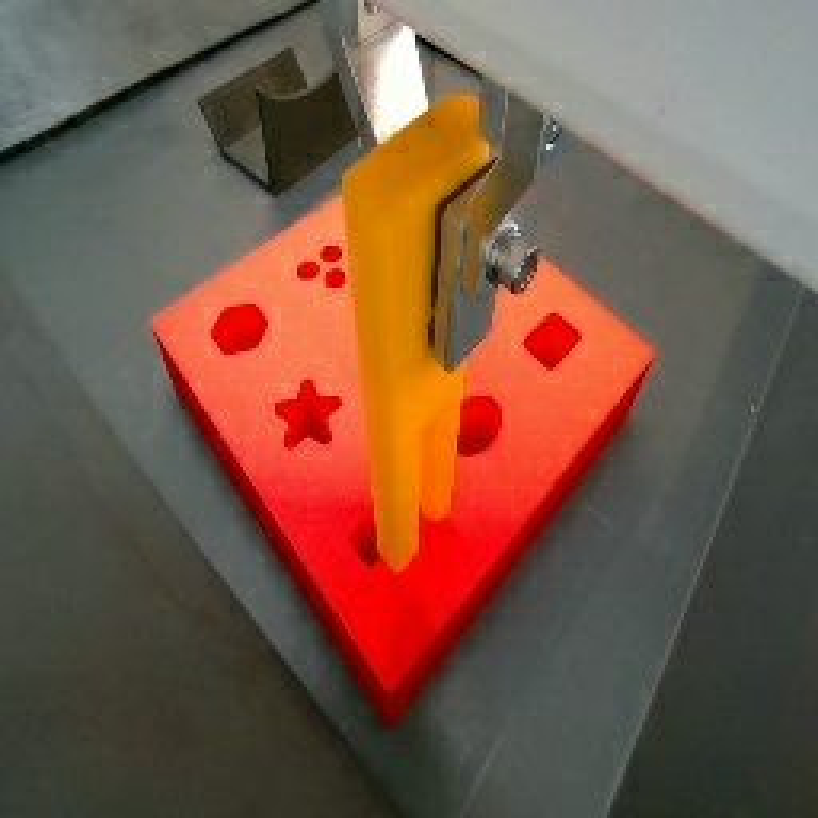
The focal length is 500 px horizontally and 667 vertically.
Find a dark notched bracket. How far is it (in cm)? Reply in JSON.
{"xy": [276, 129], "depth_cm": 43.4}
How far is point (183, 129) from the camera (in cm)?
51.9
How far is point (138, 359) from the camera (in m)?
0.366
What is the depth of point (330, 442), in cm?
27.4
